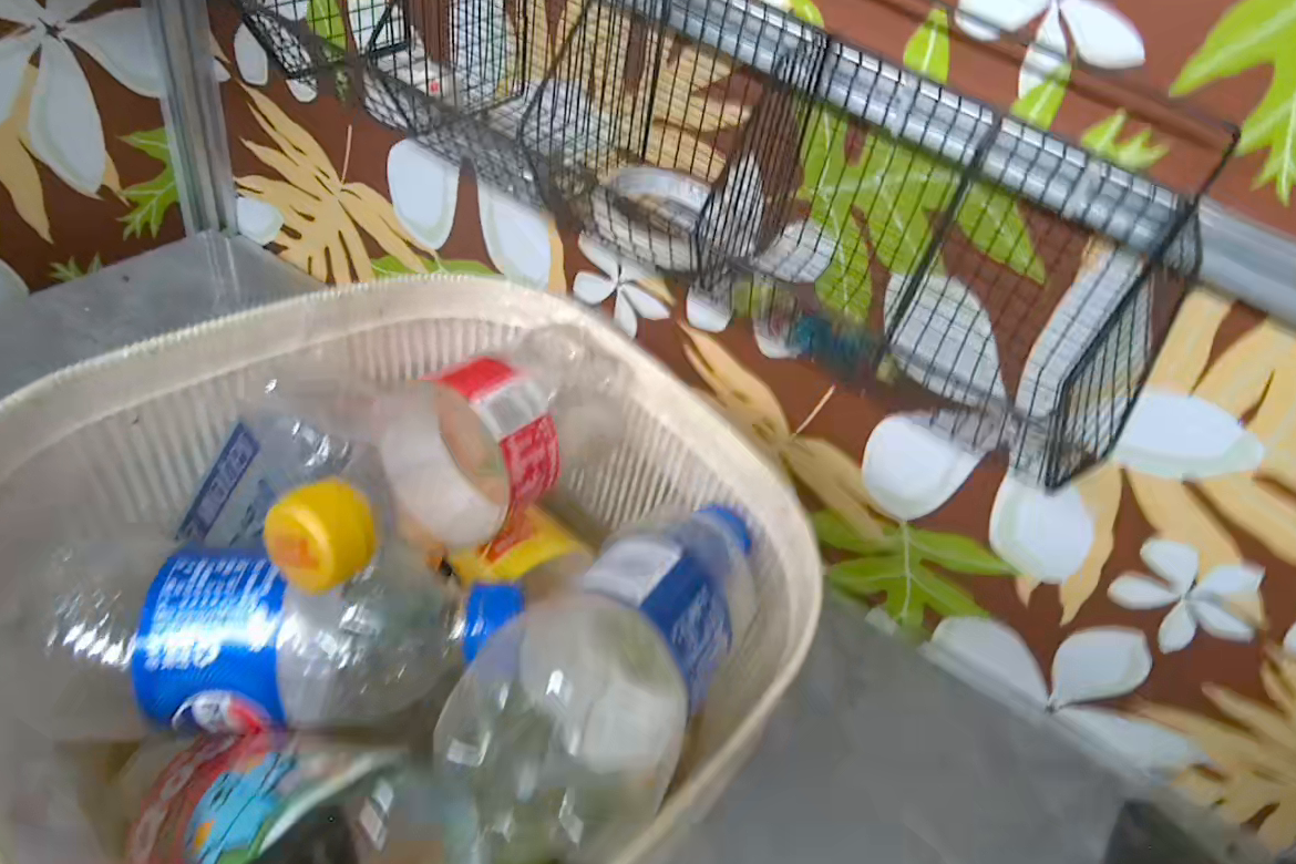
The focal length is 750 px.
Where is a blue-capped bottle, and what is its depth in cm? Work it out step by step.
Pixel: (574, 703)
Edge pixels: (500, 630), (686, 724)
Apparent span = sqrt((686 - 500)^2 + (724 - 630)^2) = 208 px
Real span ≈ 5.8 cm
Depth = focal length * real span / apparent span = 750 * 5.8 / 208 = 20.9 cm
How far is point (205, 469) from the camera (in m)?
0.309
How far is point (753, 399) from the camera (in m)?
0.647
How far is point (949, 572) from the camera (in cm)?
64.3
